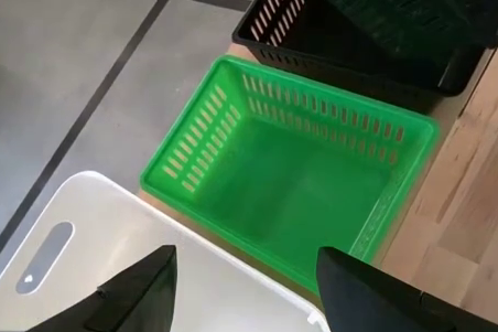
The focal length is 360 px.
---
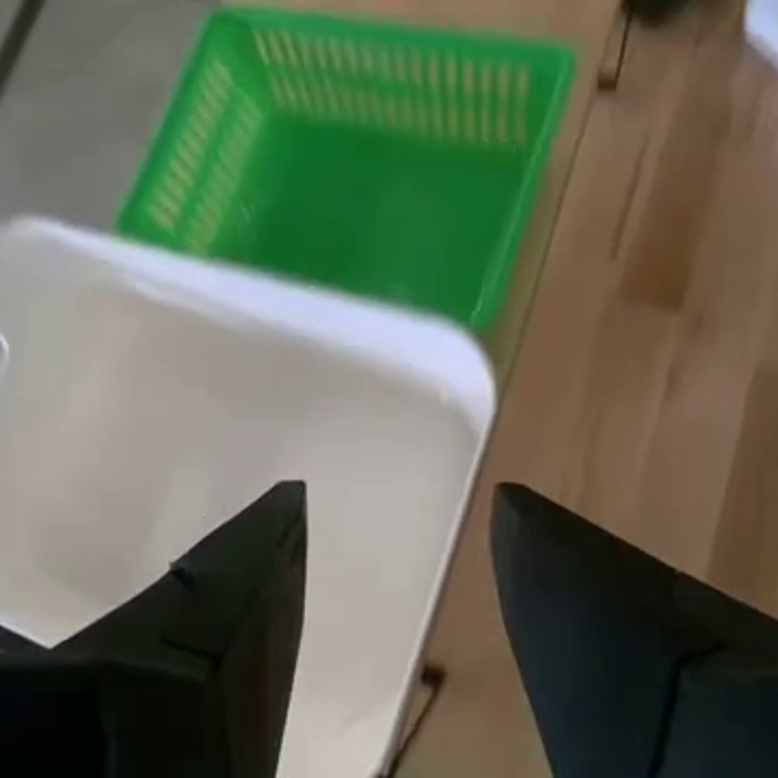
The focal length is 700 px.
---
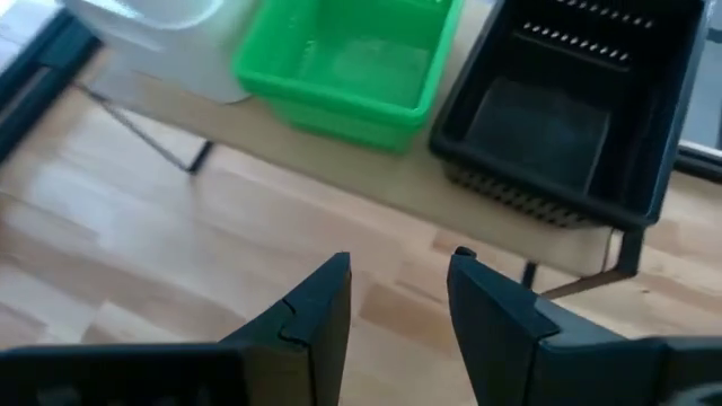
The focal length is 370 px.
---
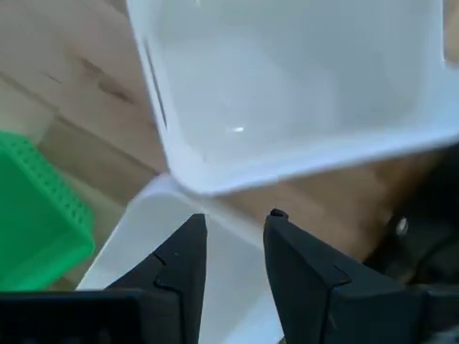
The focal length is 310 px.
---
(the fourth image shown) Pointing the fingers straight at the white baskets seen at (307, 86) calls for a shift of 2.8in right and 1.3in up.
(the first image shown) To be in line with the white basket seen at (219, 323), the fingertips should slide 0.5in left.
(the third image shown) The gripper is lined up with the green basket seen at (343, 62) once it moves 1.2in left and 2.3in up.
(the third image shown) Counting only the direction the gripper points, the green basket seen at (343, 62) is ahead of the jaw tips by 8.4in.
